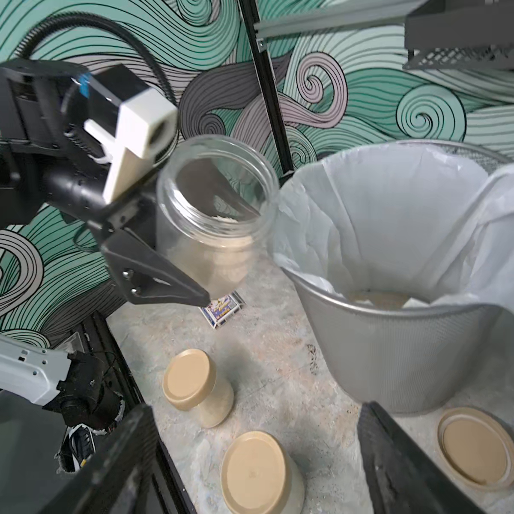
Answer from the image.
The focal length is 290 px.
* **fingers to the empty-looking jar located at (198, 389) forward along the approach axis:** 23.2 cm.
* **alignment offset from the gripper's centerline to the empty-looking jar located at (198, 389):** Left: 8.2 cm / down: 26.6 cm.
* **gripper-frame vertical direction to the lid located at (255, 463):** Down.
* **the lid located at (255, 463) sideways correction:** Right: 0.1 cm.
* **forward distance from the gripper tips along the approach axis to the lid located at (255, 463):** 13.7 cm.
